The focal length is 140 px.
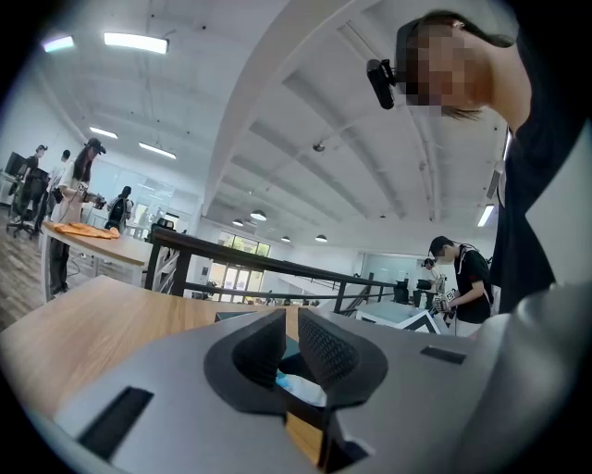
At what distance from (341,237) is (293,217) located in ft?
9.036

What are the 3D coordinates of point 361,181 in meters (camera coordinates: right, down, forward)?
(2.083, -1.754, 3.999)

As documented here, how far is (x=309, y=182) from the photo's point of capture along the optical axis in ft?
15.603

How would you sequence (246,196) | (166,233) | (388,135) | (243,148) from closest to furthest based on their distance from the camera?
(166,233)
(388,135)
(243,148)
(246,196)

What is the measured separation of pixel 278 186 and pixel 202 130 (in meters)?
3.060

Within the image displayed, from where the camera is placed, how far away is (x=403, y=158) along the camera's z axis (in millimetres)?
2460

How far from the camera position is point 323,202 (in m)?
5.956

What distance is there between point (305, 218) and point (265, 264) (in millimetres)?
6807

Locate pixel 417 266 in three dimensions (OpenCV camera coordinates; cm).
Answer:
(499.4, 117.2, 457.3)

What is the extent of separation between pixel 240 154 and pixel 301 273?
172.52 inches

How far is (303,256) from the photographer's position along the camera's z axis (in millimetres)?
8029

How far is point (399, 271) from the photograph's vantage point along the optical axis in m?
5.040

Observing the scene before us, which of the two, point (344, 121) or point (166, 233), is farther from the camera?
point (344, 121)

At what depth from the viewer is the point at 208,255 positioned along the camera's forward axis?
67.9cm

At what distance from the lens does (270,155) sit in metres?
3.710

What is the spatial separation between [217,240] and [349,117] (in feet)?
24.640

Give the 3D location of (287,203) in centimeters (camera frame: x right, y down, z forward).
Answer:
(-37.0, -161.2, 644.4)

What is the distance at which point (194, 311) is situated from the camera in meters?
0.454

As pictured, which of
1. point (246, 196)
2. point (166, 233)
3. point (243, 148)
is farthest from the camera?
point (246, 196)

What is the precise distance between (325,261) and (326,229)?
5.740 ft

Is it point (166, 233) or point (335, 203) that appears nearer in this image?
point (166, 233)

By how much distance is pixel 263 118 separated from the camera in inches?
98.65

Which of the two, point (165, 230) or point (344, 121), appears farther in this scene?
point (344, 121)
